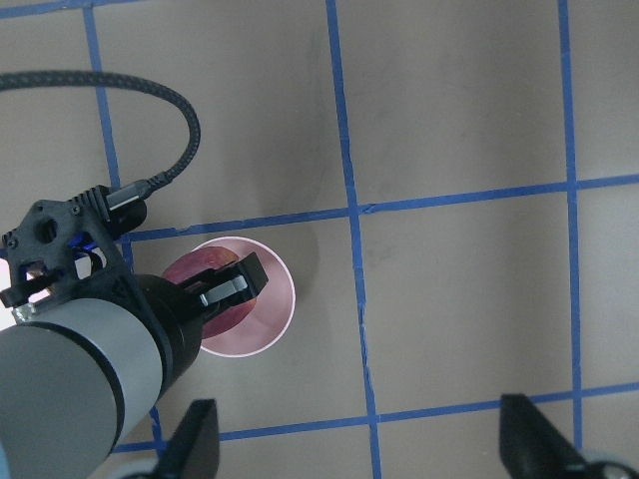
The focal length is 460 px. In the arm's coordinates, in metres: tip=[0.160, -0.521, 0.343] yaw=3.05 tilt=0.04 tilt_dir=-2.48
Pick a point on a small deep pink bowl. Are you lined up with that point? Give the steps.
Small deep pink bowl: at (265, 324)
Going straight down, the gripper lands at: (325, 270)
Error right in the image ~ -0.065 m
Error up in the image ~ -0.052 m
Image right, in the arm's axes = (cos(yaw), sin(yaw)) = (cos(3.05), sin(3.05)) = (-0.996, 0.091)
Image up, in the arm's axes = (-sin(yaw), cos(yaw)) = (-0.091, -0.996)
Move = error right * image right + error up * image up = -0.065 * (-0.996, 0.091) + (-0.052) * (-0.091, -0.996) = (0.069, 0.046) m
Target = tip + move = (0.160, -0.521) + (0.069, 0.046) = (0.229, -0.475) m
Distance to move = sqrt(0.069**2 + 0.046**2) = 0.083 m
Lined up (within 0.02 m)? 0.083 >= 0.02, so no
